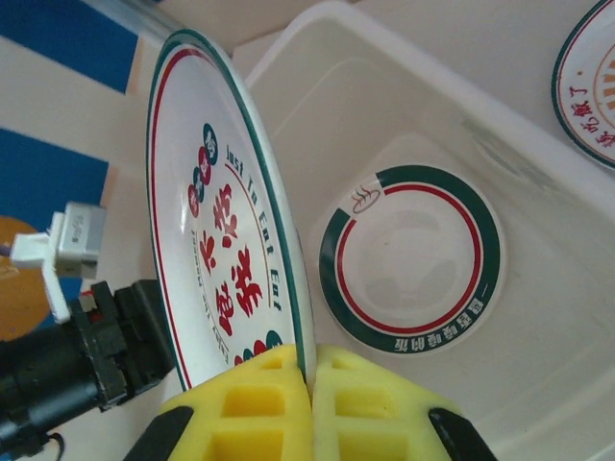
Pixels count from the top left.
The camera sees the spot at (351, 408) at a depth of 7 centimeters.
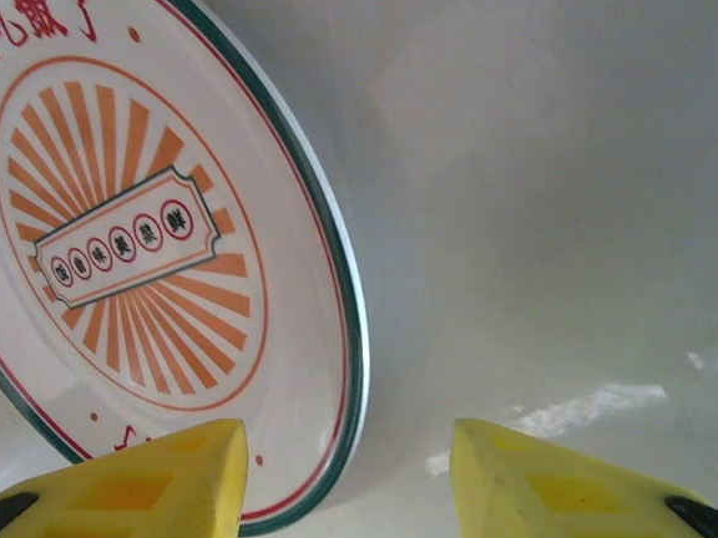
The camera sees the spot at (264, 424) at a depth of 15 centimeters.
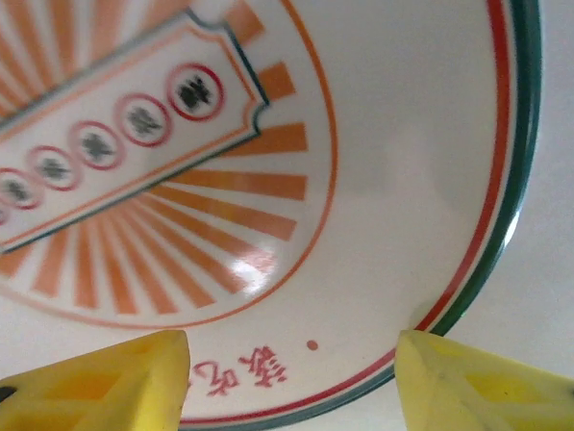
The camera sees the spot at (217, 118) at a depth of 9 centimeters.
